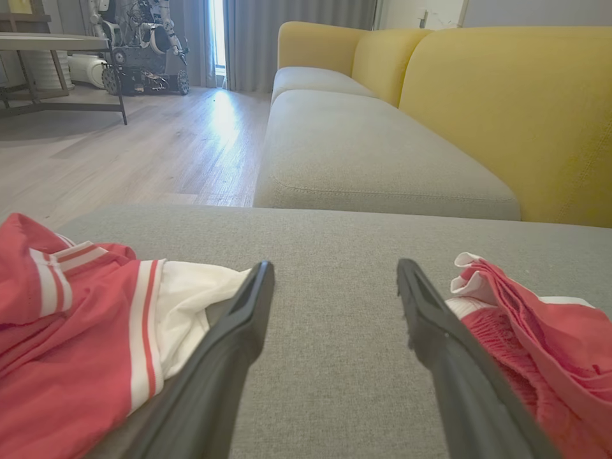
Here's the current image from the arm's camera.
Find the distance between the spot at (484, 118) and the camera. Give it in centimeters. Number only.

83.4

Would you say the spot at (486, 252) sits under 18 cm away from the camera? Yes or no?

no

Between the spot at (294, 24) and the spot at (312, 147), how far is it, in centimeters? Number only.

239.0

